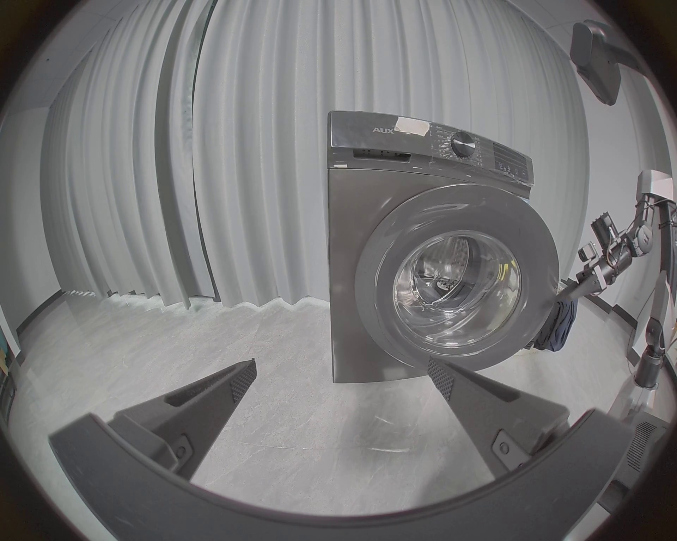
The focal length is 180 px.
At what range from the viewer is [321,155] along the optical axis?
775 millimetres

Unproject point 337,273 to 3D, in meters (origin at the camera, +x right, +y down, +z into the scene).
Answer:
(0.000, 0.008, 0.436)

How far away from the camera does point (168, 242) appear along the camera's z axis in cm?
77.2

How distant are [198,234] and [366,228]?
38.75 inches

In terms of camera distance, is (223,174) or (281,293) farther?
(281,293)

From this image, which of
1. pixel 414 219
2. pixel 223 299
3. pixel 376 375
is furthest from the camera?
pixel 223 299

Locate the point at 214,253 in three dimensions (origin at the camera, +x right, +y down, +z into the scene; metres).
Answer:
(-0.699, -0.093, 0.917)

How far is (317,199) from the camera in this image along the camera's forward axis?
0.86 metres

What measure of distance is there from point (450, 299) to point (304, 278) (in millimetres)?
797

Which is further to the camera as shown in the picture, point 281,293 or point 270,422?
point 281,293

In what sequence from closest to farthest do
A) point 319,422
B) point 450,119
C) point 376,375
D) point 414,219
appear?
point 414,219, point 319,422, point 376,375, point 450,119

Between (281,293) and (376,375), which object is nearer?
(376,375)

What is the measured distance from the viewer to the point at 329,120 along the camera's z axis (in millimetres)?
301

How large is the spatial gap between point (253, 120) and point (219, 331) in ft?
3.67

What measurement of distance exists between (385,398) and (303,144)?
3.757 ft

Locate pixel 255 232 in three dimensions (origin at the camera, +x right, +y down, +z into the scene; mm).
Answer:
(-443, -205, 931)

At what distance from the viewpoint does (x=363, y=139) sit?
0.31 meters

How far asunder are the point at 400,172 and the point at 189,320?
1313mm

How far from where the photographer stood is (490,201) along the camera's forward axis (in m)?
0.35

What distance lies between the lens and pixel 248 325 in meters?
0.94

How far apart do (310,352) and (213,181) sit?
0.98 meters

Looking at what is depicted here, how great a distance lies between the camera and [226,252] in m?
0.96

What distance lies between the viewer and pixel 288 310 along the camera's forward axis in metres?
1.09
